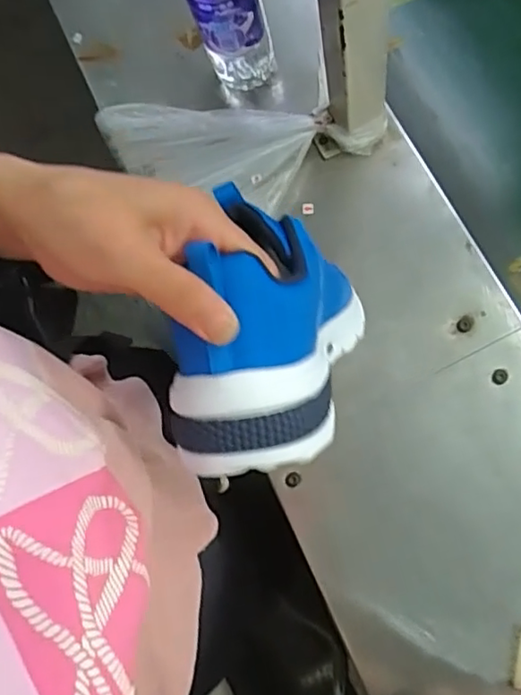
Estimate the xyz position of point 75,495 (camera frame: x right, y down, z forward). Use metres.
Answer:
(-0.079, 0.063, 0.272)

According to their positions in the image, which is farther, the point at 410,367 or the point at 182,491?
the point at 410,367

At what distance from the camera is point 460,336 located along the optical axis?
20.56 inches

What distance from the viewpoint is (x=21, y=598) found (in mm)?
226

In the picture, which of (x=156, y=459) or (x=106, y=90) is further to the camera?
(x=106, y=90)

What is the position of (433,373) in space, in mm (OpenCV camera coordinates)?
(158, 22, 526)

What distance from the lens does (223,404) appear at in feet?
0.911

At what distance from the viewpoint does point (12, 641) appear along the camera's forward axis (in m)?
0.216

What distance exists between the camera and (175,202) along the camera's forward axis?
0.265 metres

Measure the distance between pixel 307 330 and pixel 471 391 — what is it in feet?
0.892

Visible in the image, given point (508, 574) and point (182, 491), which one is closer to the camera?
point (182, 491)

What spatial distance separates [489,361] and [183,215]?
351mm

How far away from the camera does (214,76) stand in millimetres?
609

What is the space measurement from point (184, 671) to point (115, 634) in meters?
0.154

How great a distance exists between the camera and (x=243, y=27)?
1.673 feet

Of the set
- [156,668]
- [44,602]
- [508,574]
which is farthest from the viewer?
[508,574]

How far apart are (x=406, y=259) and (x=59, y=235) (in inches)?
14.48

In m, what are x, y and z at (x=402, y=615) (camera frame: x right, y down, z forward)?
(0.123, 0.226, 0.514)

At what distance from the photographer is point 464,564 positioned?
505 mm

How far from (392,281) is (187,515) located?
28.6cm

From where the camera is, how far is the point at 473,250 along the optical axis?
21.04 inches

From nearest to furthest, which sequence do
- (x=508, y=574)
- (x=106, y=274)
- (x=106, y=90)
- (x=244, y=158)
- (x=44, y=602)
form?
(x=44, y=602) → (x=106, y=274) → (x=508, y=574) → (x=244, y=158) → (x=106, y=90)

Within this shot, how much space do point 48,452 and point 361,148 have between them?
0.428m
